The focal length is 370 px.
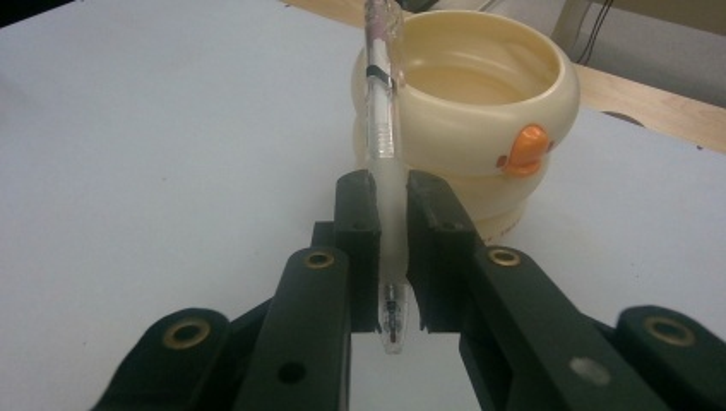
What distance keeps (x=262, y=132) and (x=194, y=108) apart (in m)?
0.067

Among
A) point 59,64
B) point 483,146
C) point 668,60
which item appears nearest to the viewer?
point 483,146

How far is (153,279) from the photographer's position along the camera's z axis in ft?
0.677

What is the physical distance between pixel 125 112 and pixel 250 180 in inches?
5.34

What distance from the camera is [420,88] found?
0.714 feet

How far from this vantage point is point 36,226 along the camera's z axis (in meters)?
0.228

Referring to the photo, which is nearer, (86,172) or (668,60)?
(86,172)

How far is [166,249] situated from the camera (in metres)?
0.218

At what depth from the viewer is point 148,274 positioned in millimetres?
208

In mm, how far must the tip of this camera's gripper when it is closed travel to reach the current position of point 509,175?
69

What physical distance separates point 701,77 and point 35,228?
2.116 m

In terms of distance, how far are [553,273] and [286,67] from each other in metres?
0.270

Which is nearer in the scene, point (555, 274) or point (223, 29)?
point (555, 274)

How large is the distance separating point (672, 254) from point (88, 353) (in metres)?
0.321

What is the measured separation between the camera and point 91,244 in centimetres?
22.0

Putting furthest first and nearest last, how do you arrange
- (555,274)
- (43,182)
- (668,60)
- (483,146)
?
(668,60) > (43,182) > (555,274) > (483,146)

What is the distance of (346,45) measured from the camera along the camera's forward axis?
35.7 cm

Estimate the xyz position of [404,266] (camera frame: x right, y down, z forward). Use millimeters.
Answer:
(11, 15, 94)

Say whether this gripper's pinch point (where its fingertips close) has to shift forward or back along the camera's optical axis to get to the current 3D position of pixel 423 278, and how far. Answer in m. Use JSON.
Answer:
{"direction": "back", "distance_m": 0.030}

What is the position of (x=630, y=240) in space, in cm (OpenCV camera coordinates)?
(16.2, 2.1, 22.3)

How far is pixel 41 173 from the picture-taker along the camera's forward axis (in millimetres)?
255

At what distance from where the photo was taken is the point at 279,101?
304 millimetres

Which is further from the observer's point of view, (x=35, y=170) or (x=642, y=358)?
(x=35, y=170)

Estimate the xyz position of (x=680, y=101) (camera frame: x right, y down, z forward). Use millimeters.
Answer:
(292, -95, 339)

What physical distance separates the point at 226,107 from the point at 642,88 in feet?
1.255

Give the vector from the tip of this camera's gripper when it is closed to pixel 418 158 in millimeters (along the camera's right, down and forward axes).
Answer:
(15, -26, 44)

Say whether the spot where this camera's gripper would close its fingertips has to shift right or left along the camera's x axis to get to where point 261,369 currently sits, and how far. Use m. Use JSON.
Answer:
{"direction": "left", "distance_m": 0.022}
